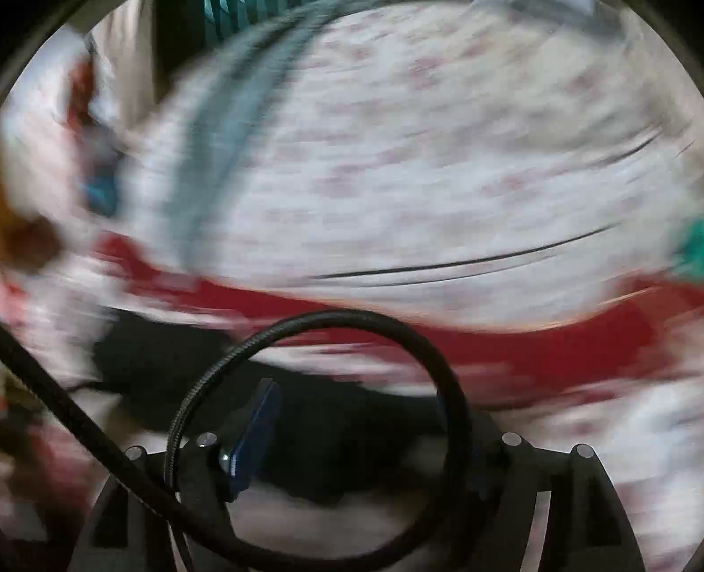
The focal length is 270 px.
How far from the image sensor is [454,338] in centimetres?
31.2

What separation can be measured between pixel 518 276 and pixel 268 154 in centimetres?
42.0

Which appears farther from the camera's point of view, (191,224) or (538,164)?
(191,224)

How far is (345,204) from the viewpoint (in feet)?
1.345

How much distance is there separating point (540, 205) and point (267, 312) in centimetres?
41.0

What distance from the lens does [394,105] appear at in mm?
343

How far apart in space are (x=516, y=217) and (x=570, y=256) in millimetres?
90

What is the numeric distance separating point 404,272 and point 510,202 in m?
0.176

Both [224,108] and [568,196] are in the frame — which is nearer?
[568,196]

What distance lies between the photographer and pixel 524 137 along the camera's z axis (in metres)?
0.290

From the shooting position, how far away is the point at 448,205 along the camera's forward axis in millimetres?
345

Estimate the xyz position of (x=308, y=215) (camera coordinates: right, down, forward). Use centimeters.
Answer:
(-7.0, -11.4, 43.1)

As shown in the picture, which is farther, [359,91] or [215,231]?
[215,231]

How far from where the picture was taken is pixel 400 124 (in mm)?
353

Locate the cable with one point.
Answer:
[342,318]

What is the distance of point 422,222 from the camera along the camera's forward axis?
0.358 meters

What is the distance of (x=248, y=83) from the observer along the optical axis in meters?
0.360

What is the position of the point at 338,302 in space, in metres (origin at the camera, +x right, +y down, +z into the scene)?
(-0.020, 0.024, 0.405)
